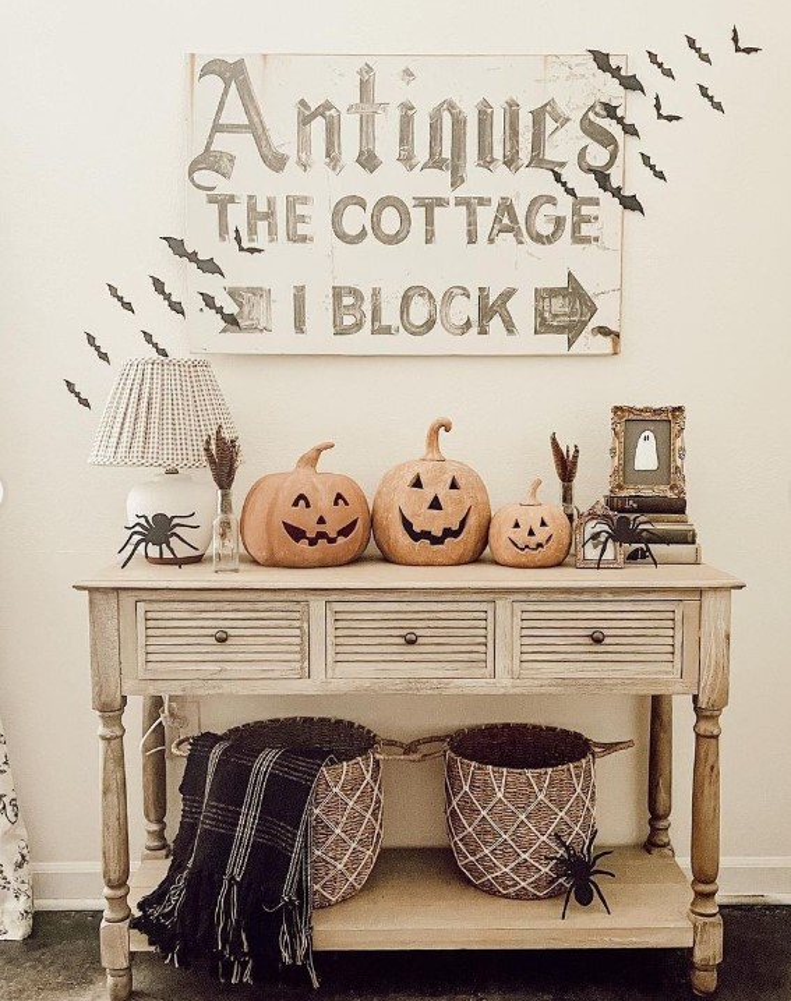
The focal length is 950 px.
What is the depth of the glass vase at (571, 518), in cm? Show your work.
Opposite edges: (563, 482), (573, 557)
Actual size ≈ 17.7 cm
Size in the image = sqrt((573 - 563)^2 + (557 - 482)^2) = 76 px
Depth = focal length * actual size / size in the image = 950 * 17.7 / 76 = 221.2 cm
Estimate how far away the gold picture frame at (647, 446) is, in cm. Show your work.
Opposite edges: (646, 406), (646, 496)
Actual size ≈ 21.4 cm
Size in the image = 496 - 406 = 90 px
Depth = focal length * actual size / size in the image = 950 * 21.4 / 90 = 225.9 cm
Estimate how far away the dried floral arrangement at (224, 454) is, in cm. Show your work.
Opposite edges: (214, 431), (233, 486)
Actual size ≈ 12.5 cm
Size in the image = sqrt((233 - 214)^2 + (486 - 431)^2) = 58 px
Depth = focal length * actual size / size in the image = 950 * 12.5 / 58 = 204.7 cm
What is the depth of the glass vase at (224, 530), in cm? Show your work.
Opposite edges: (225, 489), (225, 571)
Actual size ≈ 17.7 cm
Size in the image = 571 - 489 = 82 px
Depth = focal length * actual size / size in the image = 950 * 17.7 / 82 = 205.1 cm
